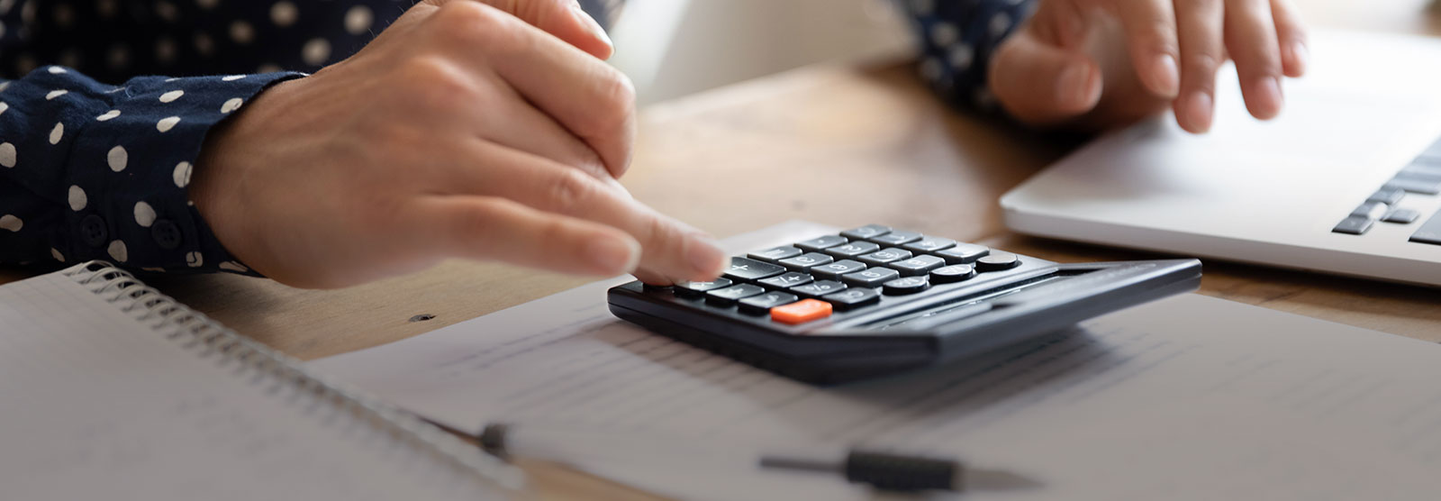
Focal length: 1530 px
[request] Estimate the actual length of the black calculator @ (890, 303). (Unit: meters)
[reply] 0.17 meters
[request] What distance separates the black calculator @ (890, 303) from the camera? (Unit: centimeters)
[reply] 45 centimeters
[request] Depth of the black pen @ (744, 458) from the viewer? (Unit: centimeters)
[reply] 38 centimeters
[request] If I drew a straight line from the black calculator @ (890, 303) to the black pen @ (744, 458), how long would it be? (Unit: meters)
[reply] 0.09 meters
